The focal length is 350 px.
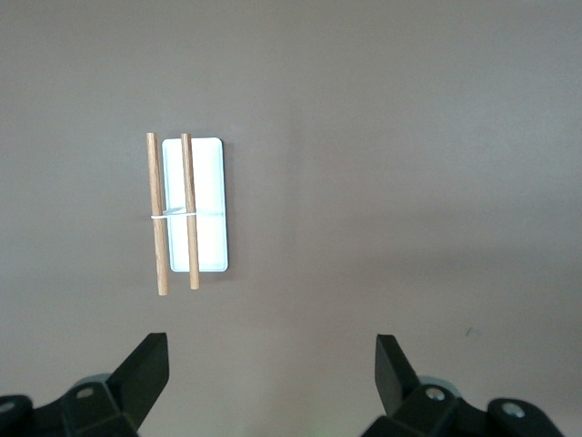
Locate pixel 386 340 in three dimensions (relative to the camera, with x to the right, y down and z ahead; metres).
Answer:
(0.037, 0.047, 0.142)

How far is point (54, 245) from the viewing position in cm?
66.1

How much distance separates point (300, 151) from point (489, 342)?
0.499 m

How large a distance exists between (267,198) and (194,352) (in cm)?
33.3

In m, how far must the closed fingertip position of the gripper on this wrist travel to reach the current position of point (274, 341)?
0.532

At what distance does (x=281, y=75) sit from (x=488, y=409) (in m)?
0.598

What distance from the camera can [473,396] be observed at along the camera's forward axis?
2.196 feet

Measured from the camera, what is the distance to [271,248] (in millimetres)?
646

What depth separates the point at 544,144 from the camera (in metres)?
0.605

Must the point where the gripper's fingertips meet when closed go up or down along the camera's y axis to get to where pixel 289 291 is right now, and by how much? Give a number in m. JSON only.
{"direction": "down", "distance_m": 0.066}

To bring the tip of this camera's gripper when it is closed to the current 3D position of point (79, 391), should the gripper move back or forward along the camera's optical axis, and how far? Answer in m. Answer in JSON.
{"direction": "back", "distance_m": 0.060}

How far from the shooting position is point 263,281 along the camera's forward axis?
2.148ft

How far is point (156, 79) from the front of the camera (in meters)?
0.615

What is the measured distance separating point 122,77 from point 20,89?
0.188 meters

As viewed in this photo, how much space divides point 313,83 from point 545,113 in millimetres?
401

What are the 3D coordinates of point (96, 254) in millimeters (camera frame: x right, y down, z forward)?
(-372, 60, 660)

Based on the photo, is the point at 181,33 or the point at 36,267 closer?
the point at 181,33

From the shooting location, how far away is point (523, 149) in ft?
1.992

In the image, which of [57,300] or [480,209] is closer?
[480,209]

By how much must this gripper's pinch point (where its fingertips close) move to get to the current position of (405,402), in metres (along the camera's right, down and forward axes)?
(0.043, -0.009, -0.061)

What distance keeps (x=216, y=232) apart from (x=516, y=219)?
53.8 centimetres

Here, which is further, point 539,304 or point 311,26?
point 539,304

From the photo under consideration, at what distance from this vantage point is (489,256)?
2.078ft

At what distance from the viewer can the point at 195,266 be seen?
1.802ft

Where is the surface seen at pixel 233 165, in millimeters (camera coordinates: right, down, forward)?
(-108, -102, 629)
